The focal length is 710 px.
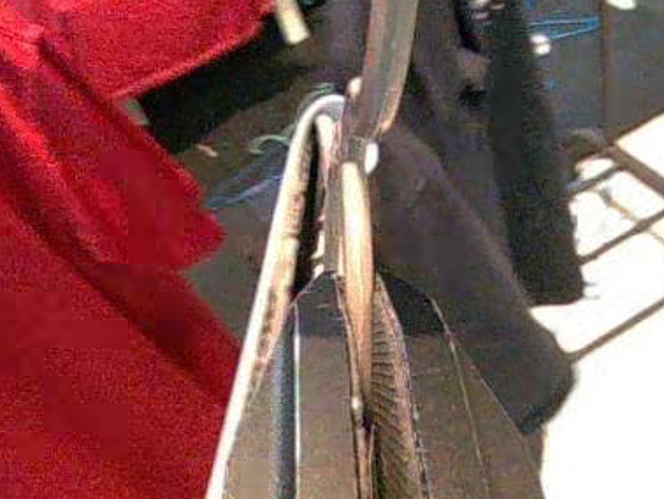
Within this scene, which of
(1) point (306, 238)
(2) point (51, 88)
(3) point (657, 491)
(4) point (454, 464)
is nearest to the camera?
(4) point (454, 464)

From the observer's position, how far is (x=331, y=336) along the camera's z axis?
8.1 centimetres

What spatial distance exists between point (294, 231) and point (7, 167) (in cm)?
36.9

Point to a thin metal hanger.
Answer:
(355, 252)

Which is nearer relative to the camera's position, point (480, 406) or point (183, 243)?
point (480, 406)

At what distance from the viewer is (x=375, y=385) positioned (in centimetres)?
8.1

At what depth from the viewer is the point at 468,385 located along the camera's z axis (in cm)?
7.9

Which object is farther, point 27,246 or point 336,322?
point 27,246

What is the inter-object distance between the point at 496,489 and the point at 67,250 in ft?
1.48

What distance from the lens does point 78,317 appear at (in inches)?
19.35

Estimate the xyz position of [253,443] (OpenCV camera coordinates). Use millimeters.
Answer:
(-8, 19, 72)

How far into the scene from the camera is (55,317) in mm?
477

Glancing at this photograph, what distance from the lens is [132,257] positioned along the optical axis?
1.683 ft

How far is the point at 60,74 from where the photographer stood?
0.44 metres

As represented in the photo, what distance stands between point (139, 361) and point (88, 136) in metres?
0.18

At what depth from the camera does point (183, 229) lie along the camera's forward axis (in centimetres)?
53.4

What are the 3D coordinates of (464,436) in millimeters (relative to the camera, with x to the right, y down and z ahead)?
(13, 18, 72)
